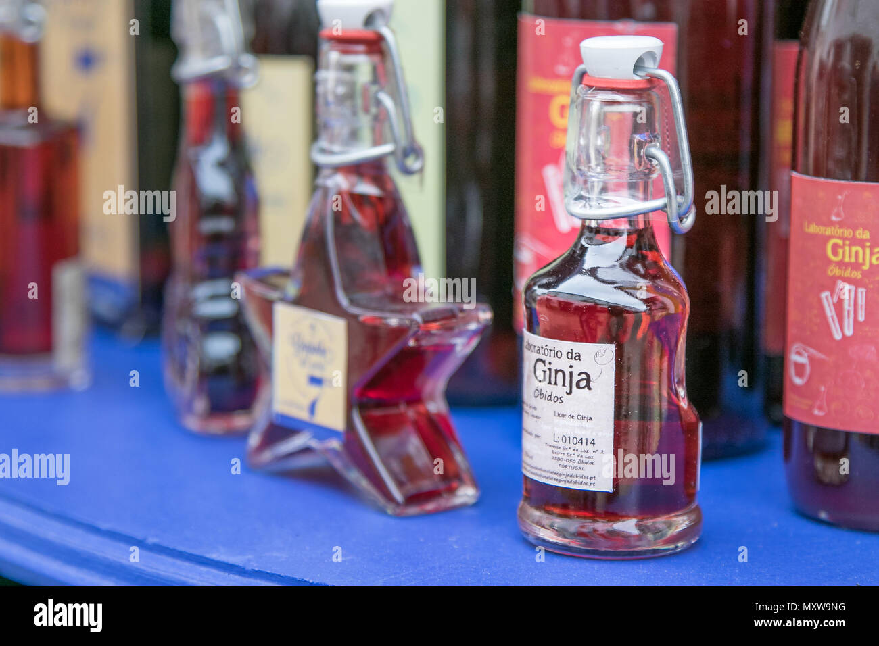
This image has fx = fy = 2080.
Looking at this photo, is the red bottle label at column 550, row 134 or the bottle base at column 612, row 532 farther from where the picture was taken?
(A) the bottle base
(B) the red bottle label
B
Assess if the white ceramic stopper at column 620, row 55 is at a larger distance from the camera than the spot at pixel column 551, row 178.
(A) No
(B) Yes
A
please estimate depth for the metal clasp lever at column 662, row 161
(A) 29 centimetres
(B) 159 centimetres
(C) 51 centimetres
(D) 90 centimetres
C
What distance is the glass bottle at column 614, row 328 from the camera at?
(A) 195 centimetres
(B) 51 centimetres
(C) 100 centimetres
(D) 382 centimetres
B
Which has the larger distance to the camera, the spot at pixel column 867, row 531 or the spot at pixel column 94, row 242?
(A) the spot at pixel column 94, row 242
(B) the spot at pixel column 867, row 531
A
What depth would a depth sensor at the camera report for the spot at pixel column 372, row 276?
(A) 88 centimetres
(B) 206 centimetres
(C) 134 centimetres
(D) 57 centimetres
D
